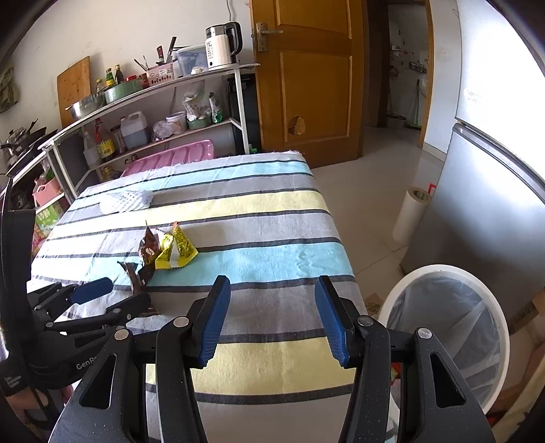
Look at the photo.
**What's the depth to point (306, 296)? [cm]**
17.8 cm

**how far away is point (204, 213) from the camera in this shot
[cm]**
27.8 cm

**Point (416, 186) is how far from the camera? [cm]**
123.5 cm

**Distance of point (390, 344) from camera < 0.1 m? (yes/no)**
Yes

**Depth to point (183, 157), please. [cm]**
93.4 cm

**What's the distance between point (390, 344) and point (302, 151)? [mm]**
1346 mm

